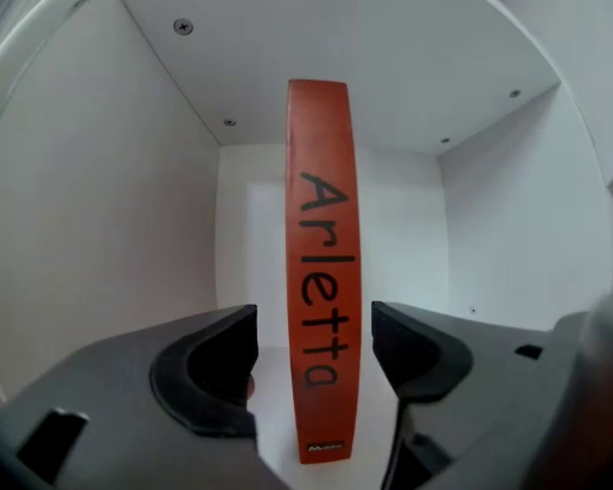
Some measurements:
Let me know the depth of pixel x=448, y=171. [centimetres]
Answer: 23.8 centimetres.
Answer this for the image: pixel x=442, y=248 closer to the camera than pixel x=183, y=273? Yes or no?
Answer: No.
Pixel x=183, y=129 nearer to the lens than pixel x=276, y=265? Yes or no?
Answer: Yes.
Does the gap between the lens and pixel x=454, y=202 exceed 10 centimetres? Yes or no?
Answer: Yes.
